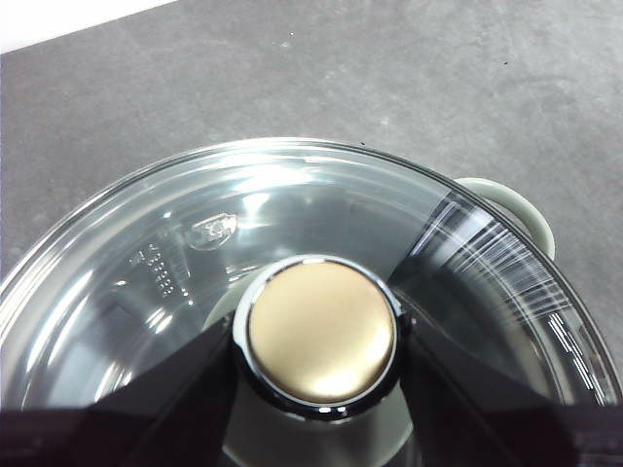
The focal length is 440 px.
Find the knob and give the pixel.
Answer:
(322,331)

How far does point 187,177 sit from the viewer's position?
197 mm

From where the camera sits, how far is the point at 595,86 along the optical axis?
1.672ft

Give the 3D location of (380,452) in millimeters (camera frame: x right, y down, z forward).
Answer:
(16, 58, 118)

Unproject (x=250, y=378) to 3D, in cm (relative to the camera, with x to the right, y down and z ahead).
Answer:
(-1.6, 3.4, 10.3)

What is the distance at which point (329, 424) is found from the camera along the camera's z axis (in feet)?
0.37

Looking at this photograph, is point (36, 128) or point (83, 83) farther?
point (83, 83)

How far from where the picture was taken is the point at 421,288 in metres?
0.21

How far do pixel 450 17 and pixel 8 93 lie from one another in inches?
19.98

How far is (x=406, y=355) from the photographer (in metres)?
0.11

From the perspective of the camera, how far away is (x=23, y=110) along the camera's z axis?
1.365 ft

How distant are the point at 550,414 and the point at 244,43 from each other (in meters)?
0.52

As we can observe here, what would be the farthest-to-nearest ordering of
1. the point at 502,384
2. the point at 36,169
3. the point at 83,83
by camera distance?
the point at 83,83, the point at 36,169, the point at 502,384

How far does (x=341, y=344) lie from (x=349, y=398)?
0.040 ft

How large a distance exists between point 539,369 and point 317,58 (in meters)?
0.41

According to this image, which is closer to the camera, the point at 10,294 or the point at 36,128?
the point at 10,294

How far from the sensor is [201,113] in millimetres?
432

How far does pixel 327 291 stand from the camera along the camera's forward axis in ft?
0.37
